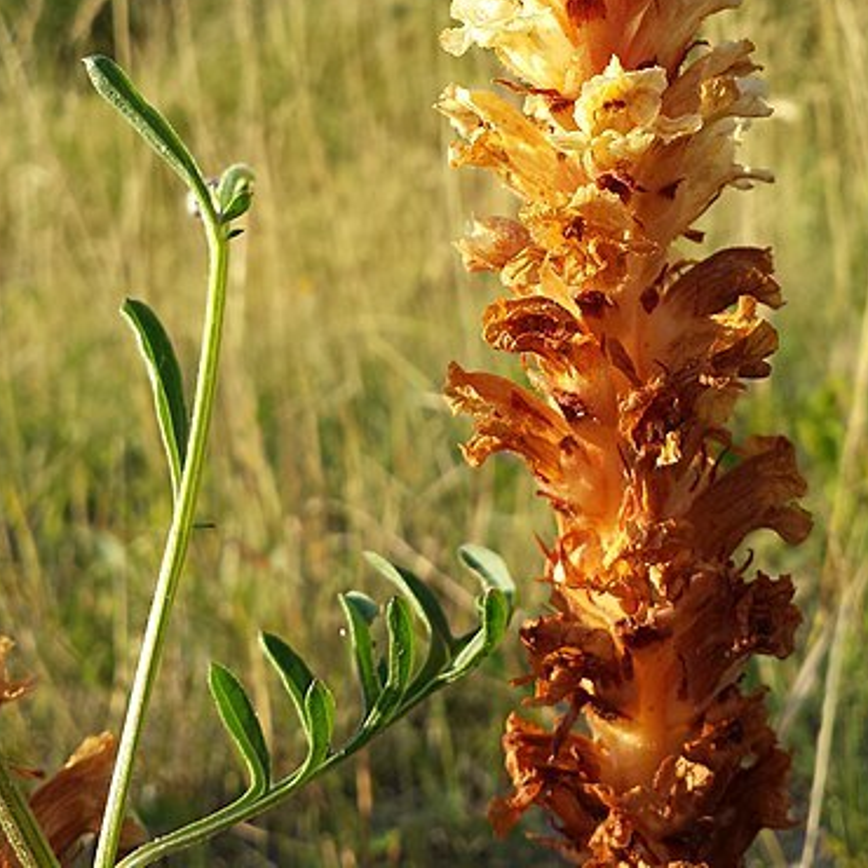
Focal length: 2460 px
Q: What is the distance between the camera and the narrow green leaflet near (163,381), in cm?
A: ~32.8cm
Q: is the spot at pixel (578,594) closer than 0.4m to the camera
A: yes
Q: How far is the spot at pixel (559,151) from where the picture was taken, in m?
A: ~0.318m
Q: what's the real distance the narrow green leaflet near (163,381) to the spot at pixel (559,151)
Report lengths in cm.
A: ~6.1cm
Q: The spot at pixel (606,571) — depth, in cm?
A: ~31.7cm
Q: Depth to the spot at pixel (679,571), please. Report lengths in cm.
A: ~31.4cm
